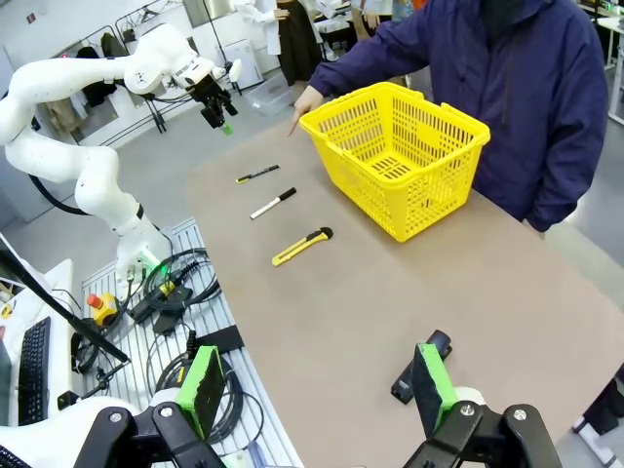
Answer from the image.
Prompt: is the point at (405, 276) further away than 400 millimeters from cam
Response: Yes.

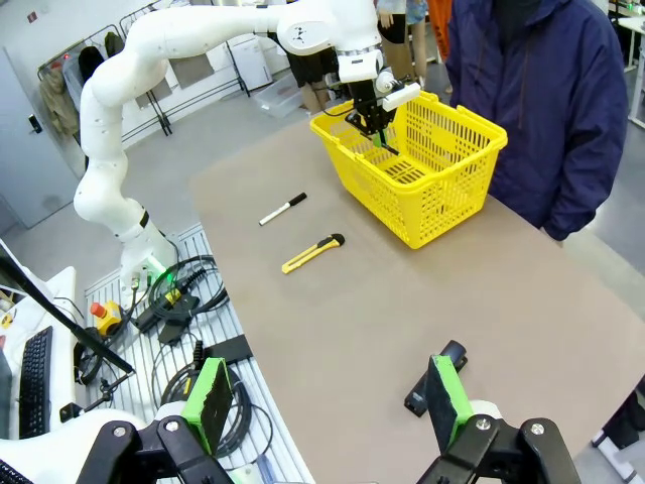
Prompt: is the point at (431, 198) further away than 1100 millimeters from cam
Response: No.

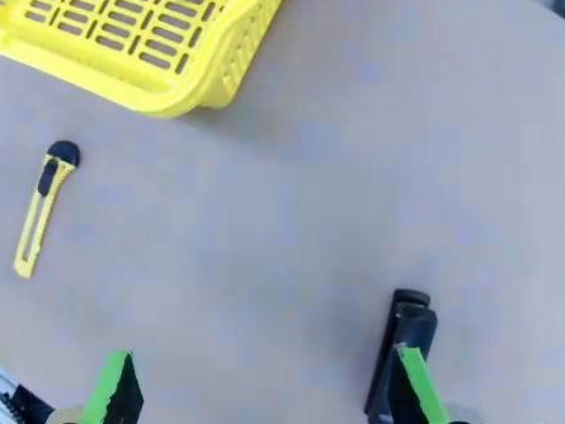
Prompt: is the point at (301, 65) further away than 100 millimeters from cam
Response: Yes.

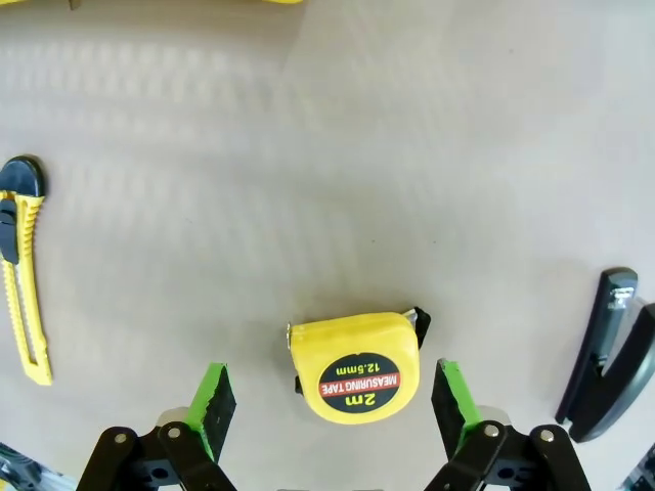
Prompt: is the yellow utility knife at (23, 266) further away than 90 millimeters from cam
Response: Yes.

